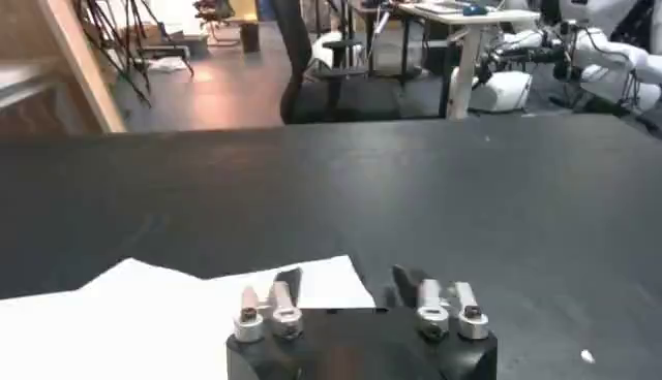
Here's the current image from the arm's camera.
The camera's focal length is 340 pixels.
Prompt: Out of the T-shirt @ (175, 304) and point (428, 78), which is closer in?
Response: That would be the T-shirt @ (175, 304).

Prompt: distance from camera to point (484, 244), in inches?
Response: That's 10.7 in.

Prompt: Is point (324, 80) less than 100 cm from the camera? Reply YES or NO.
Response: NO.

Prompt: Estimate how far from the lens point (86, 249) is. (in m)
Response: The camera is 0.283 m from point (86, 249).

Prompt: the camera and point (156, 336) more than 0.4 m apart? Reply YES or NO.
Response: NO.

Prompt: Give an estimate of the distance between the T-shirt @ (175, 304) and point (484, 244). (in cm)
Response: They're about 23.8 cm apart.

